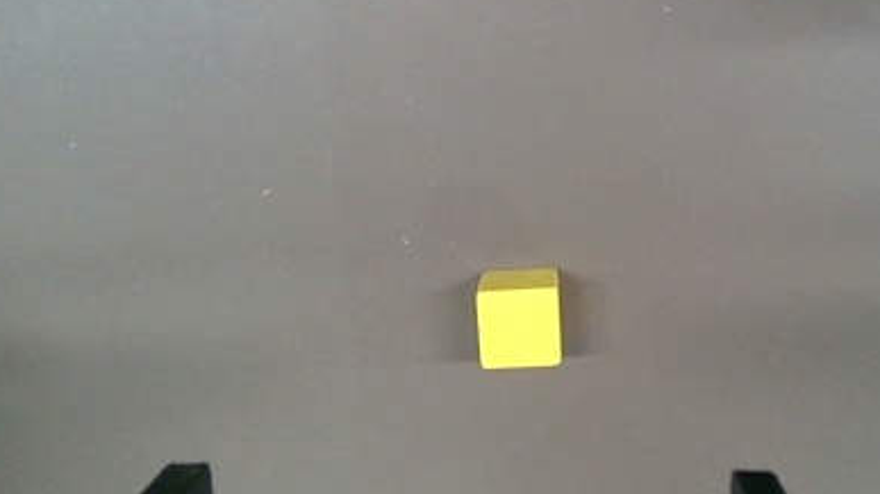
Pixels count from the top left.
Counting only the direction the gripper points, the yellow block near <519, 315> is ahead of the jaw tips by 35.7 centimetres.
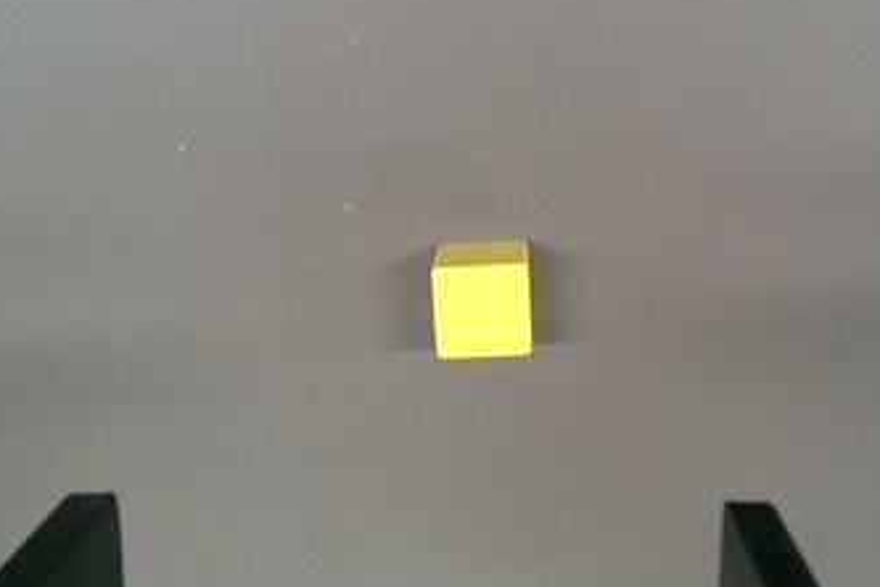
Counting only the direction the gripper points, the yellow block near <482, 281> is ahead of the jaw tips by 34.4 centimetres.
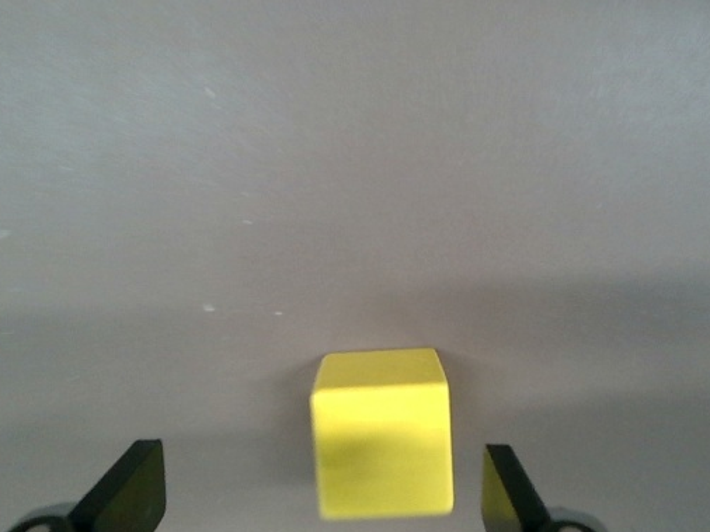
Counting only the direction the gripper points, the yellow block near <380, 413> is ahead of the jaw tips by 2.0 centimetres.
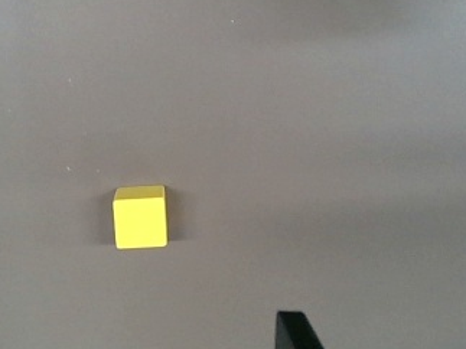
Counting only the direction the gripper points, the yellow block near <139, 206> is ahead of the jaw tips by 35.8 centimetres.
